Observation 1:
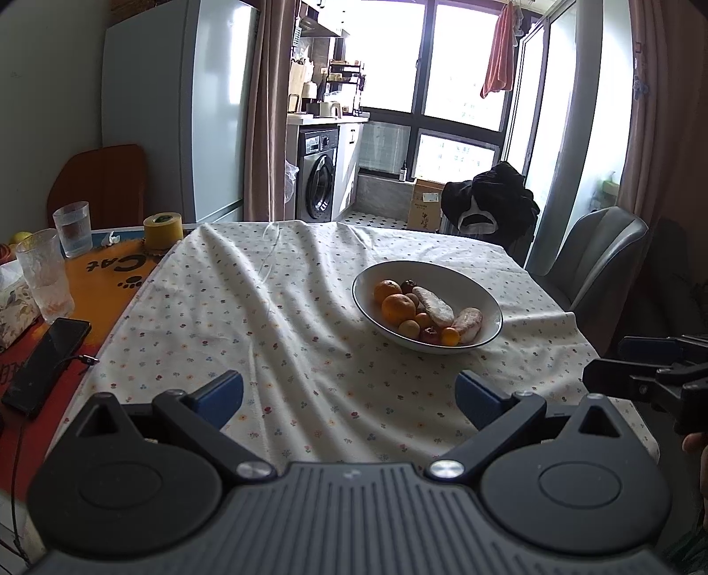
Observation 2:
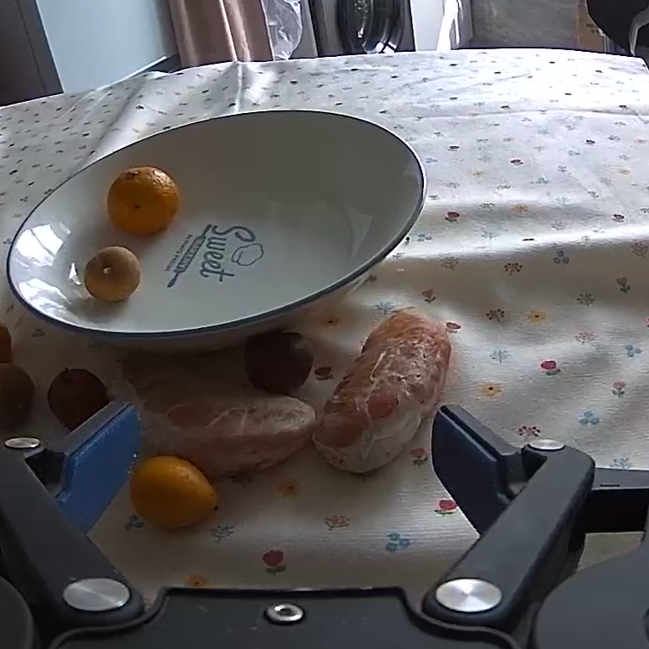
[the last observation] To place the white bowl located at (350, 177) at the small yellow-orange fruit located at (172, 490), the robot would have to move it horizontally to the left in the image.
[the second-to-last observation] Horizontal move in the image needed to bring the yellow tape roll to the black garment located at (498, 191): right.
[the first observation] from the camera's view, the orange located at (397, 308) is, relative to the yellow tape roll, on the right.
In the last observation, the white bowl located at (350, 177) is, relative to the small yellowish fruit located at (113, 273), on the right.
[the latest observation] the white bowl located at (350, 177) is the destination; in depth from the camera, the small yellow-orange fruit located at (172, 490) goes farther
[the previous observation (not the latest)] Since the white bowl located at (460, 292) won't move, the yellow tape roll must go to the right in the image to meet it.
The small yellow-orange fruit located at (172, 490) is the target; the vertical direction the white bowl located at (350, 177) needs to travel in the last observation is down.
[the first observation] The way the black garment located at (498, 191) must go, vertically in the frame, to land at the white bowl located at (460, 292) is down.
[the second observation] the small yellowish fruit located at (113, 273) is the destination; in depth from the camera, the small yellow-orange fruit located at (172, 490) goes farther
